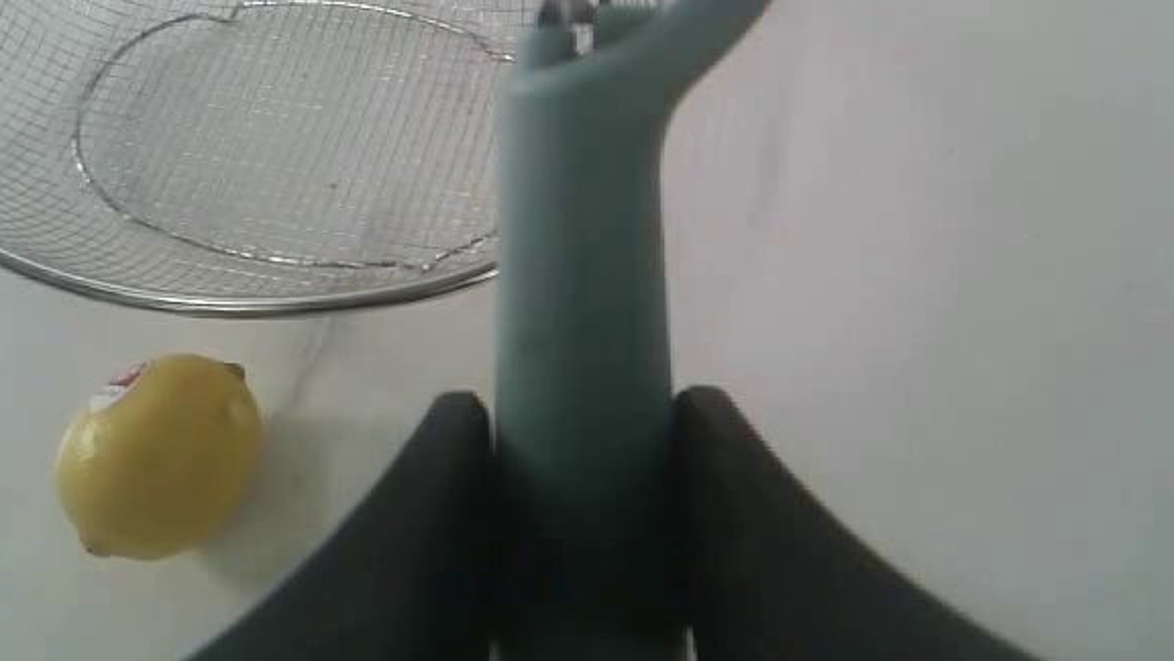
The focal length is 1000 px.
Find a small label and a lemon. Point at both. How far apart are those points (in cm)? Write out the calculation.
Small label: at (121, 386), depth ≈ 31.6 cm
Lemon: at (155, 460), depth ≈ 30.5 cm
Difference across the image ≈ 2.5 cm
Depth difference = 31.6 - 30.5 = 1.1 cm
Distance = sqrt(difference across the image^2 + depth difference^2) = sqrt(2.5^2 + 1.1^2) = 2.7 cm
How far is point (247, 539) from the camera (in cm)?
33.9
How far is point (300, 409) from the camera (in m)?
0.362
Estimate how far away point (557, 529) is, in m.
0.102
